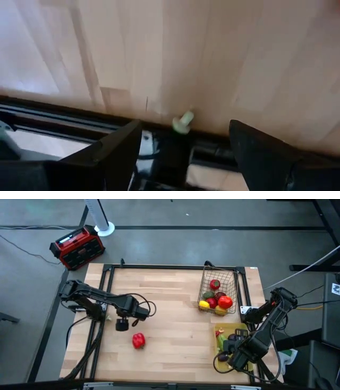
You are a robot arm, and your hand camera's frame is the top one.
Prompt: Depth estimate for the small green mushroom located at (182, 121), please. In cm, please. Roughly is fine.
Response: It's 26cm away.

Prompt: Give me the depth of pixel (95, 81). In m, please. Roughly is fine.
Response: I'd estimate 0.26m.

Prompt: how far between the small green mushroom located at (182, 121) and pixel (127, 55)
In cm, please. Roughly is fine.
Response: It comes to 12cm.

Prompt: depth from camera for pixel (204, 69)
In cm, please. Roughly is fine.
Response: It's about 21cm away.

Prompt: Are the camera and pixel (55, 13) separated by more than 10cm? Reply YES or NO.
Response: YES

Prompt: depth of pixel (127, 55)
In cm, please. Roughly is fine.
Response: Estimated at 22cm.

